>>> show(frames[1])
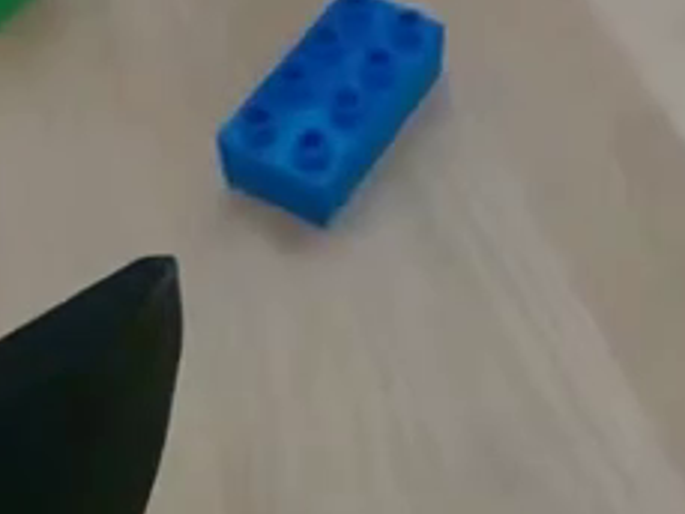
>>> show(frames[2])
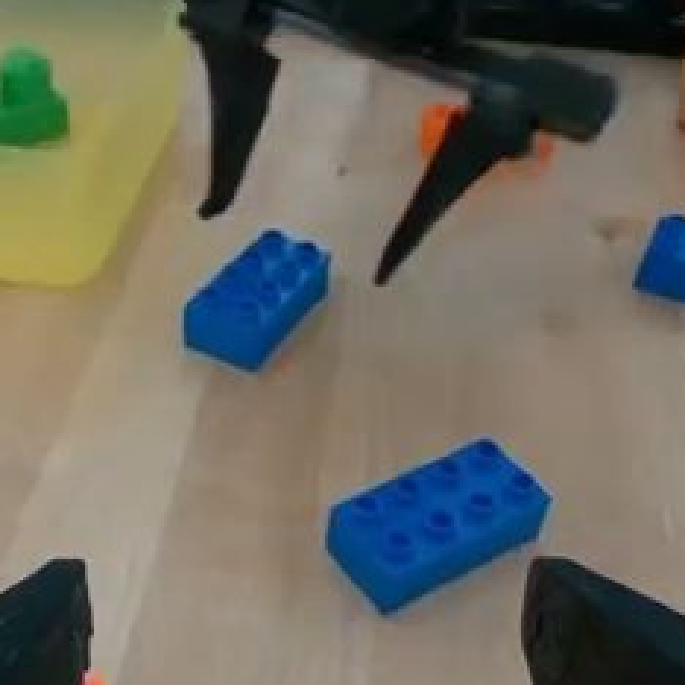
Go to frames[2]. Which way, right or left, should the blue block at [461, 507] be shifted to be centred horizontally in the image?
Left.
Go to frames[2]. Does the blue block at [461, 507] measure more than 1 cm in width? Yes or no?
Yes.
